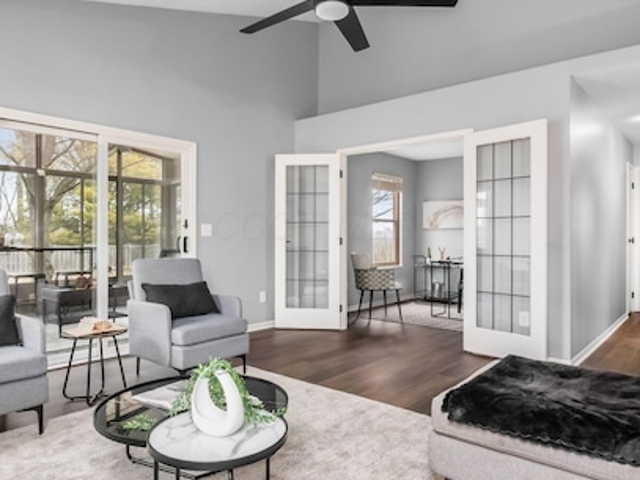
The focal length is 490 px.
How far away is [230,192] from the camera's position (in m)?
5.49

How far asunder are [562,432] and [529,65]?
4.01m

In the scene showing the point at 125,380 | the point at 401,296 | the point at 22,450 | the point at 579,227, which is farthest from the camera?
the point at 401,296

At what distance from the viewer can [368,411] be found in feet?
10.4

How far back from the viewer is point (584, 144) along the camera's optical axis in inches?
179

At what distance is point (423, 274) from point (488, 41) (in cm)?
445

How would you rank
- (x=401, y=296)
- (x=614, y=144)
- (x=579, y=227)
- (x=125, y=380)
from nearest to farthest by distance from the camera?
(x=125, y=380)
(x=579, y=227)
(x=614, y=144)
(x=401, y=296)

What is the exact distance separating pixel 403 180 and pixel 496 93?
3796mm

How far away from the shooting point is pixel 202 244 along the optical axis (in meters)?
5.23

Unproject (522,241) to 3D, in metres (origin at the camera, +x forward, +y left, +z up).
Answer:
(4.44, -1.84, -0.01)

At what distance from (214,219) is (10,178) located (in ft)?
6.47

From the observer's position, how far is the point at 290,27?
6123mm

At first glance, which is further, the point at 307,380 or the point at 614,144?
the point at 614,144

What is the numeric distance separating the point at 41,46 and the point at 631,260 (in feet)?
25.6

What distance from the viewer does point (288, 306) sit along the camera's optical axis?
232 inches

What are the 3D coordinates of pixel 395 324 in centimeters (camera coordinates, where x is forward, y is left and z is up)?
(616, -95, -106)

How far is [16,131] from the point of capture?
397cm

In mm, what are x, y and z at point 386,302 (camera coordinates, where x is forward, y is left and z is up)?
(7255, -980, -925)

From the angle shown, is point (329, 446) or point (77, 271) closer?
point (329, 446)

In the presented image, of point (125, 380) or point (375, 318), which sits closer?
point (125, 380)

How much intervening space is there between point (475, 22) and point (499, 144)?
60.2 inches

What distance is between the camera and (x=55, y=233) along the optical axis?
4.36 metres

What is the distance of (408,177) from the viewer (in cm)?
848
